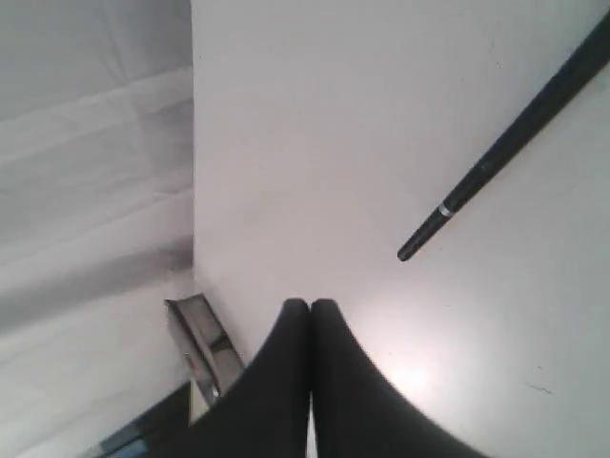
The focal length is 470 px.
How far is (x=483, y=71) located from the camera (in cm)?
23.1

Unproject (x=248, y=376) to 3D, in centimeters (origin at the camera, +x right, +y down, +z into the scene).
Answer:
(-1.0, 2.9, 8.1)

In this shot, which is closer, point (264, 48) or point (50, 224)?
point (264, 48)

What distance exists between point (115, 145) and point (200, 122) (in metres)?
0.147

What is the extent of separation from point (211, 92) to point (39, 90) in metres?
0.191

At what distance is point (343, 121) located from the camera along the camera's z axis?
1.120 feet

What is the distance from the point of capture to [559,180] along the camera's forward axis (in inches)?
8.68

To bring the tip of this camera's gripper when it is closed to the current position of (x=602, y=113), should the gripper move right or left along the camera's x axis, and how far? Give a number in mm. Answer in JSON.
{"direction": "right", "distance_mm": 120}

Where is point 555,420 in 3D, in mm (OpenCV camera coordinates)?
(148, 125, 279)

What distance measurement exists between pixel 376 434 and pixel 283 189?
0.405 meters

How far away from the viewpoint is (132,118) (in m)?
0.636

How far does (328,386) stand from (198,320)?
35.93 inches

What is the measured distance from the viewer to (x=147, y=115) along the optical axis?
2.123ft

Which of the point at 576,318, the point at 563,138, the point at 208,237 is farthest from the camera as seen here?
the point at 208,237

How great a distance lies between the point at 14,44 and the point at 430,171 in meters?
0.435

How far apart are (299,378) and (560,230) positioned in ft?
0.629

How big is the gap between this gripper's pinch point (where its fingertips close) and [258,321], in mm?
595

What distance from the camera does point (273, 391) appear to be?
0.250ft

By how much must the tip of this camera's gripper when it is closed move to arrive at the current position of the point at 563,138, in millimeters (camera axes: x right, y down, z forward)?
(114, -62, 92)

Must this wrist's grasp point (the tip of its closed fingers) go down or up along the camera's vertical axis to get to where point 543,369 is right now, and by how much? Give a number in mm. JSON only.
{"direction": "down", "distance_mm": 61}

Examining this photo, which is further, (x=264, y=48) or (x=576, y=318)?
(x=264, y=48)

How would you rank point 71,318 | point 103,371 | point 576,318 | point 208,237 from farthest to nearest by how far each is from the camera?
point 103,371, point 71,318, point 208,237, point 576,318

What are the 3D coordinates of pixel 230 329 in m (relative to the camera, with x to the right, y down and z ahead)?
(-0.135, 0.224, 0.865)

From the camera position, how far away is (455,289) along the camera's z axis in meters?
0.309

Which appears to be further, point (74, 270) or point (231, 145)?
point (74, 270)

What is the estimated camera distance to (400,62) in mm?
273

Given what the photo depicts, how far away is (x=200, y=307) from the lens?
961mm
